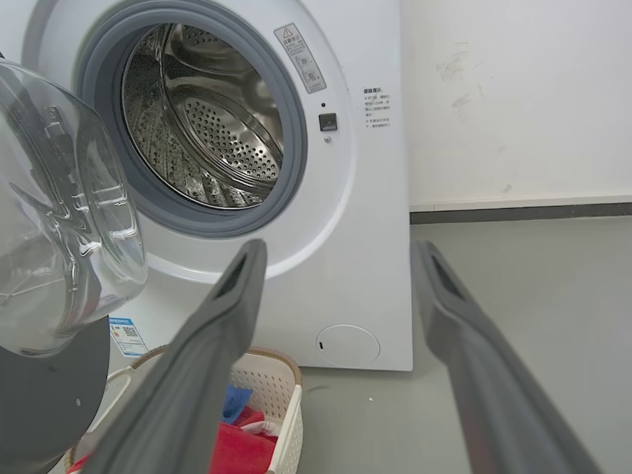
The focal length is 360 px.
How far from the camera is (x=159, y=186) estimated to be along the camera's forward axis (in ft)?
2.081

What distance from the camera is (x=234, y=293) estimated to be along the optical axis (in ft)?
0.295

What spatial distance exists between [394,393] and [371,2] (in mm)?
605

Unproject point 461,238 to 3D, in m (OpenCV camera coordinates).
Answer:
(0.424, 0.002, 1.041)

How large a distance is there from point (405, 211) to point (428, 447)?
377mm

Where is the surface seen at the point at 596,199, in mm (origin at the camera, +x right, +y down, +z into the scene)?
(793, -106, 980)

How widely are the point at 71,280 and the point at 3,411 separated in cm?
10.2

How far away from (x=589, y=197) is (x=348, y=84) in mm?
934

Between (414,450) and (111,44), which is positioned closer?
(111,44)

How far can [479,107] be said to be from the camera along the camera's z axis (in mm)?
936

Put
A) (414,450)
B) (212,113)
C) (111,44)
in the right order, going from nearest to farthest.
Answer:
(111,44)
(414,450)
(212,113)

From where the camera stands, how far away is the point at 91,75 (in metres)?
0.502

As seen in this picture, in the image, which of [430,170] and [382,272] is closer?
[382,272]

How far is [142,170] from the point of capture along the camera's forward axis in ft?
2.041

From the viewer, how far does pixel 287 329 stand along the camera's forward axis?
65.1 cm

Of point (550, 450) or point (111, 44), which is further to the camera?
point (111, 44)

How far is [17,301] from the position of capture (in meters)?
0.271

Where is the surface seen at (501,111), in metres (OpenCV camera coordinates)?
(0.490, -0.332, 0.929)

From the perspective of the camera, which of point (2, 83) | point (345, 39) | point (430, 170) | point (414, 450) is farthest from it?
point (430, 170)

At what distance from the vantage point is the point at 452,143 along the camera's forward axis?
99.9 cm

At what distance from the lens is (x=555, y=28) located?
80.9 cm

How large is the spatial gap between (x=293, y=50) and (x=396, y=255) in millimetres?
301

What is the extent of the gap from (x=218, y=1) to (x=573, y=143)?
95.0cm
